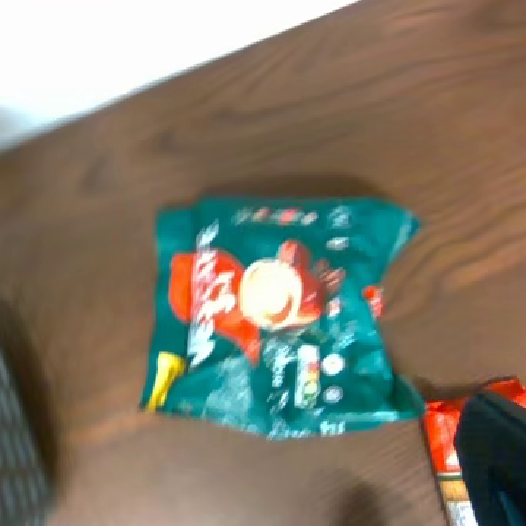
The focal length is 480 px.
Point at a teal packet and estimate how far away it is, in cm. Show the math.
Position in the image: (271, 366)
Edge pixels: (282, 439), (285, 199)
Size in the image = √((285 - 282)² + (439 - 199)²) = 240 px
Actual size ≈ 20.0 cm
Distance from the camera = focal length · actual size / size in the image = 480 · 20.0 / 240 = 40.0 cm
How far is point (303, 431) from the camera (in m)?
0.368
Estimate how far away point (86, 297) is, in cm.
48.4
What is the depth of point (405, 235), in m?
0.413
